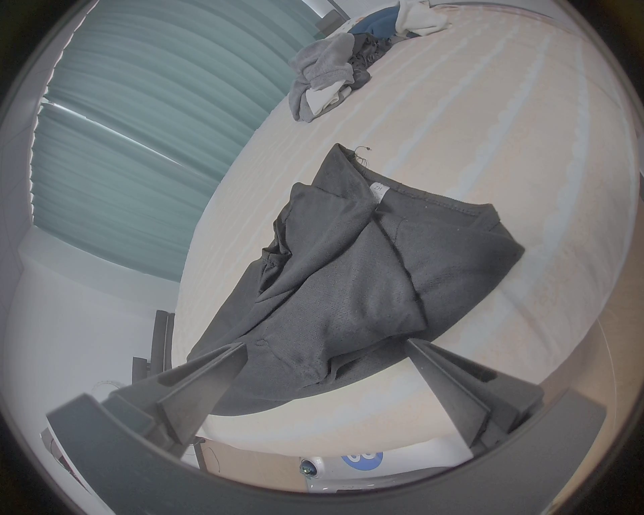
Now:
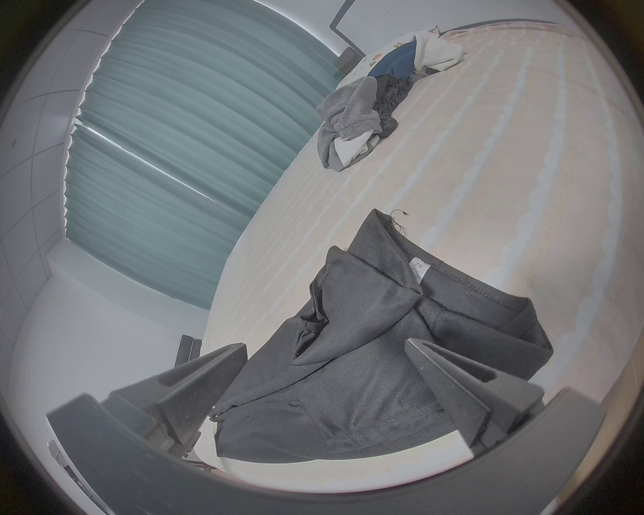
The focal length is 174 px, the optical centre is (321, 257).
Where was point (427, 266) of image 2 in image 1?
[386, 188]
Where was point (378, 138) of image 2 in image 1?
[350, 89]
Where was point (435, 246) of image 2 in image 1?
[394, 172]
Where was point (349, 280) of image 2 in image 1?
[311, 210]
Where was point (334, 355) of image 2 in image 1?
[295, 281]
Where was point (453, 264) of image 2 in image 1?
[412, 185]
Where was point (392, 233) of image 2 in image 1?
[354, 164]
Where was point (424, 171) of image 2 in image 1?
[390, 114]
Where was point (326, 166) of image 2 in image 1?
[297, 118]
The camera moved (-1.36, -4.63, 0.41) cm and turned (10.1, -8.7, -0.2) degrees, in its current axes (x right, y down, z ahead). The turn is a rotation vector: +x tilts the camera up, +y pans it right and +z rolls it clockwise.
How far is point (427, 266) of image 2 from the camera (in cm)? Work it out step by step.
Match in image 1: (386, 188)
Lens distortion: too large to triangulate
Depth by eye ≈ 14.8 cm
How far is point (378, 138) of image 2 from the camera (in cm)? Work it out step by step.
Match in image 1: (350, 89)
Lens distortion: too large to triangulate
Depth by eye ≈ 31.4 cm
